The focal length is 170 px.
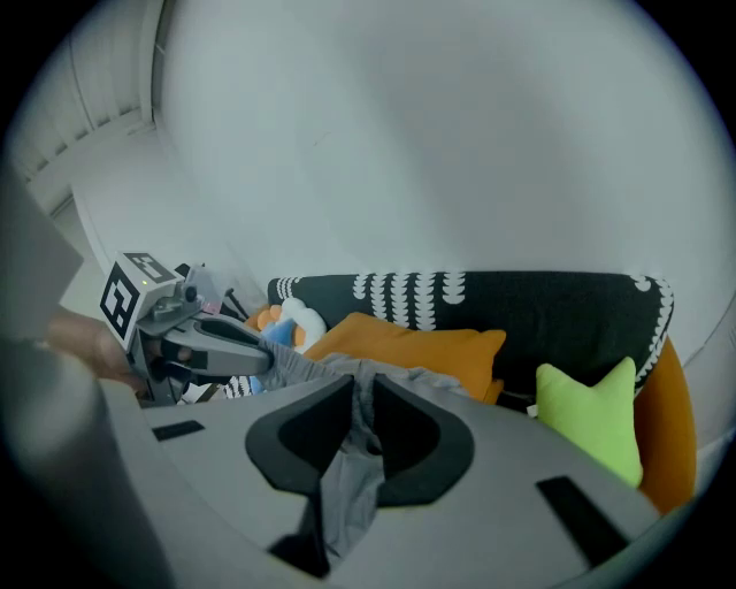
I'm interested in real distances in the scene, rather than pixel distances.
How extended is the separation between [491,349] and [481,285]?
12.6 centimetres

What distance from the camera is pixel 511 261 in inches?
10.87

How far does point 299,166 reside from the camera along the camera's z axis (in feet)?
1.273

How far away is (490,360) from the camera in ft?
0.729

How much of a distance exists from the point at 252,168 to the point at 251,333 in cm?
64.6

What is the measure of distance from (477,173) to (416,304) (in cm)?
28.4

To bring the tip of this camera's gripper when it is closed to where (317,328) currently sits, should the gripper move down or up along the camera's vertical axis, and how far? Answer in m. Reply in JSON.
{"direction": "down", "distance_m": 0.092}

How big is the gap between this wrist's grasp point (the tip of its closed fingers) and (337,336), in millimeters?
290

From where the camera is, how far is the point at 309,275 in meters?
0.734

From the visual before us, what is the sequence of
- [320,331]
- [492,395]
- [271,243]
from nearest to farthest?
[492,395] < [320,331] < [271,243]

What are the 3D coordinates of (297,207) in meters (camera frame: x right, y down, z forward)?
(-0.223, -0.268, 0.499)

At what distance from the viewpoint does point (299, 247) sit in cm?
64.2

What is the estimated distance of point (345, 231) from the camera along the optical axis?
46.2cm

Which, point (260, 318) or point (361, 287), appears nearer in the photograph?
point (361, 287)

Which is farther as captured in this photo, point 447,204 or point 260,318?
point 260,318

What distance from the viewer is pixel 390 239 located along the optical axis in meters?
0.404

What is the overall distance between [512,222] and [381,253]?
0.302 m

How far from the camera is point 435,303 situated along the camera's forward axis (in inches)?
14.10

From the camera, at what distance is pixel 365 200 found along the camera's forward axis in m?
0.369

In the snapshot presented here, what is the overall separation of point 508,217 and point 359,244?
35.2 cm

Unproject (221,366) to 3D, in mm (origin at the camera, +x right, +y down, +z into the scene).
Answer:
(-127, 65, 118)

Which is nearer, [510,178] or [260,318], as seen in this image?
[510,178]

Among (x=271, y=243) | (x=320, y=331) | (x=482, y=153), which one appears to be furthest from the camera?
(x=271, y=243)

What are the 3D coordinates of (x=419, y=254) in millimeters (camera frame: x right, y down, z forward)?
(120, -86, 389)

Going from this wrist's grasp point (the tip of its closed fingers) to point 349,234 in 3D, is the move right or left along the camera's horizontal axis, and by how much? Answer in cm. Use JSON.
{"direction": "left", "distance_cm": 4.4}

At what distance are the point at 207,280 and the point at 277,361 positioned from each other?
53.71 inches

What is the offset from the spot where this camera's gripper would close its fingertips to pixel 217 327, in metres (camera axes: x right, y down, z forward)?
(-0.162, -0.013, 0.052)
